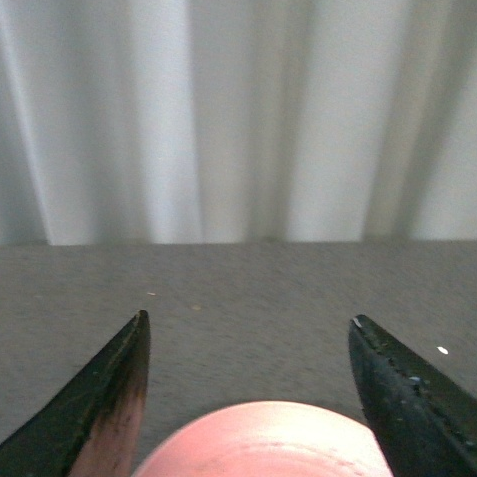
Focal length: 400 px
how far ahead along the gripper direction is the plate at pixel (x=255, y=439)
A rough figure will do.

11 centimetres.

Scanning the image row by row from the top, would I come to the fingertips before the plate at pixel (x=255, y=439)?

Yes.

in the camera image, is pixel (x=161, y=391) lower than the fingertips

Yes.

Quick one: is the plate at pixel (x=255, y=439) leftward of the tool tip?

No.

